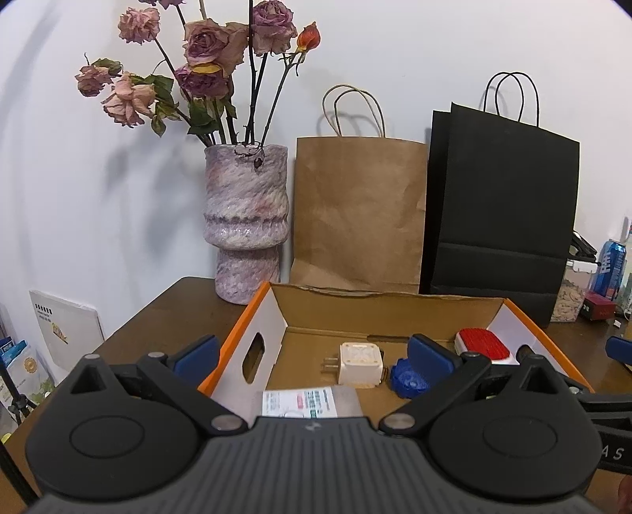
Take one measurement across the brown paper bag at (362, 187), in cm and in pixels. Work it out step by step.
True span ≈ 20.3 cm
Endpoints: (294, 184), (425, 190)
Span in the image = sqrt((425 - 294)^2 + (190 - 184)^2) = 131 px
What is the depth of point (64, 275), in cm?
63.1
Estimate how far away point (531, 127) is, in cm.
31.6
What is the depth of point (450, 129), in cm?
33.9
